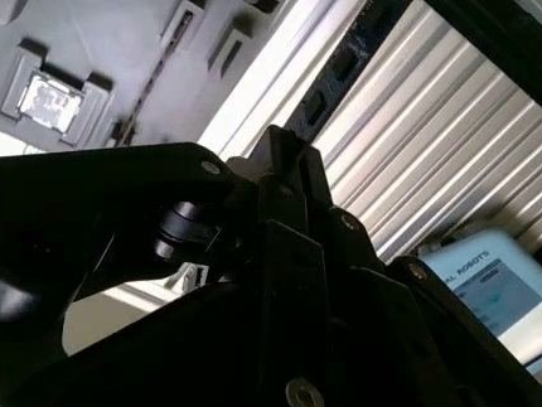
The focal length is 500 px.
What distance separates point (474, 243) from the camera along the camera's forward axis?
0.412m

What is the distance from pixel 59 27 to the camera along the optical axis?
31.7 cm

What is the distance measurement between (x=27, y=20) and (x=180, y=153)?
0.269 m

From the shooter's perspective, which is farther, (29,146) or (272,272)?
(29,146)

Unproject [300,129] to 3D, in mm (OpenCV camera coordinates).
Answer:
(9, -23, 156)

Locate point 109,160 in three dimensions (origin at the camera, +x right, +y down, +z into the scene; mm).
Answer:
(-31, -8, 95)

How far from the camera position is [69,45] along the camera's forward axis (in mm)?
325

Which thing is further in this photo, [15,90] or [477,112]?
[477,112]

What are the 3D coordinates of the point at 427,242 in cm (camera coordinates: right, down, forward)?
(14.1, 3.5, 45.1)

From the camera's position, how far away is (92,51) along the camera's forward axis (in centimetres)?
32.8

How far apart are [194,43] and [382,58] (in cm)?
13.3

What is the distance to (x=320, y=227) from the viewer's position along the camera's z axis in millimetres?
123

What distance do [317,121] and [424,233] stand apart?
1.060ft

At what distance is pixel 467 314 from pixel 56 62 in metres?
0.313

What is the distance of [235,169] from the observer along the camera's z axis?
0.127 m

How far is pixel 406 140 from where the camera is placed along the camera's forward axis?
392 millimetres

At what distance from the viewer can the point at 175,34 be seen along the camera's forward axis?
0.317m

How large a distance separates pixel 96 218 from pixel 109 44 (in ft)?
0.911

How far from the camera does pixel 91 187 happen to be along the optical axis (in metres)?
0.086

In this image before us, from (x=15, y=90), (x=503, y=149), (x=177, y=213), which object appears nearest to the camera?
(x=177, y=213)

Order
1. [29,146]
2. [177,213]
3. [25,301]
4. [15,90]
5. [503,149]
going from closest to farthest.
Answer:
[25,301] → [177,213] → [15,90] → [29,146] → [503,149]

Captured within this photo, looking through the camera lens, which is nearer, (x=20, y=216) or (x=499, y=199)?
(x=20, y=216)

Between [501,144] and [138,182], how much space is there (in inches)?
14.82
